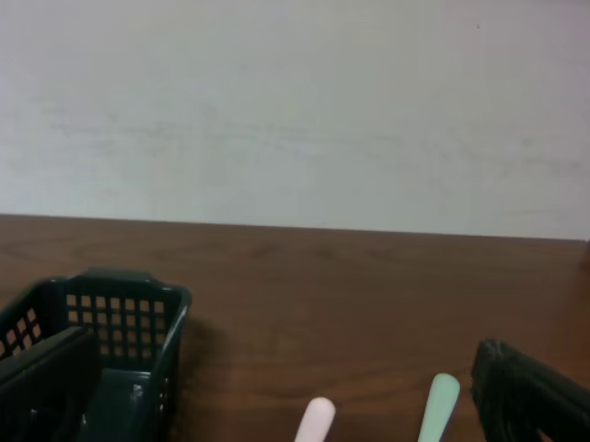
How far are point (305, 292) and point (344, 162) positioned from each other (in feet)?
0.757

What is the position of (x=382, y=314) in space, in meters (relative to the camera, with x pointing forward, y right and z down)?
(0.454, 0.099, 0.106)

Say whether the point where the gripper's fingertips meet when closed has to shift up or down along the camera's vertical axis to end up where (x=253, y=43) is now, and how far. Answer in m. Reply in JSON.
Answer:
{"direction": "up", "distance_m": 0.277}

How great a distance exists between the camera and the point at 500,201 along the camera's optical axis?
0.669 m

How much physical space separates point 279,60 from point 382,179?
9.43 inches

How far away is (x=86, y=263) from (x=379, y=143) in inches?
17.58

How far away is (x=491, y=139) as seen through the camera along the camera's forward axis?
62.6 centimetres

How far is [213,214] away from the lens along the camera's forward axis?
63.6cm

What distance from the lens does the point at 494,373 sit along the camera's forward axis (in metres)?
0.087

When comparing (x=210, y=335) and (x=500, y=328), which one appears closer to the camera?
(x=210, y=335)

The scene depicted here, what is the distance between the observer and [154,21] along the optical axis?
51.3cm

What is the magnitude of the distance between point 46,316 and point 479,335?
423 mm

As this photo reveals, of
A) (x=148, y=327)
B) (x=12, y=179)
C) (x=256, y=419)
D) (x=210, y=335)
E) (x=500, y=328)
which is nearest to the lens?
(x=256, y=419)

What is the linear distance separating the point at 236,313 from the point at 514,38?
539mm

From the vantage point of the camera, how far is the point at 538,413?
73mm

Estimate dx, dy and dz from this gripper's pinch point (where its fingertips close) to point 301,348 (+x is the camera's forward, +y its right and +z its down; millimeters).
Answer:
(299, 10, 91)

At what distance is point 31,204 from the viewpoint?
59.3cm

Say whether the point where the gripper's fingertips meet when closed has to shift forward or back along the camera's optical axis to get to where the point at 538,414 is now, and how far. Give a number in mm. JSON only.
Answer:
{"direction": "back", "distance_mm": 22}

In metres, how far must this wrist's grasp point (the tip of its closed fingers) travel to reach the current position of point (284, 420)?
0.254

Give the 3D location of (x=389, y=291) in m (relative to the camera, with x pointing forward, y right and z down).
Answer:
(0.501, 0.117, 0.088)

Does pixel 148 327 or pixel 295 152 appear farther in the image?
pixel 295 152

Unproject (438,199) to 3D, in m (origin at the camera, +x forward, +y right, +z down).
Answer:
(0.658, 0.233, -0.035)

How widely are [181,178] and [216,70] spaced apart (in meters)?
0.166

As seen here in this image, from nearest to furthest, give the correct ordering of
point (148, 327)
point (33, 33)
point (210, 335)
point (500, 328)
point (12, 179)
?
1. point (148, 327)
2. point (210, 335)
3. point (500, 328)
4. point (33, 33)
5. point (12, 179)

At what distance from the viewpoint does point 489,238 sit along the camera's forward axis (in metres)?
0.672

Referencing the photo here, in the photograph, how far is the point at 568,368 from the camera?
39.5cm
